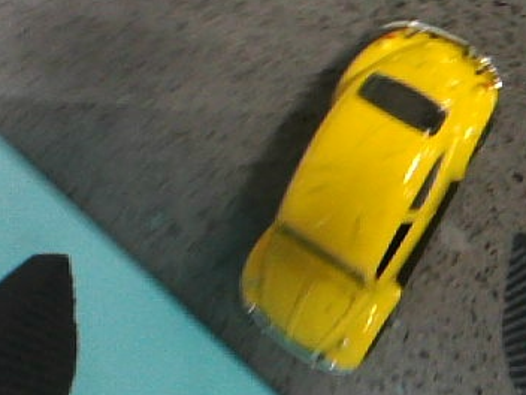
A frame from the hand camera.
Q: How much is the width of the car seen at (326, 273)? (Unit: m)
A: 0.045 metres
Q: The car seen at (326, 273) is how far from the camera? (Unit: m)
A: 0.221 metres
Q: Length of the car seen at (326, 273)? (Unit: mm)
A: 113 millimetres
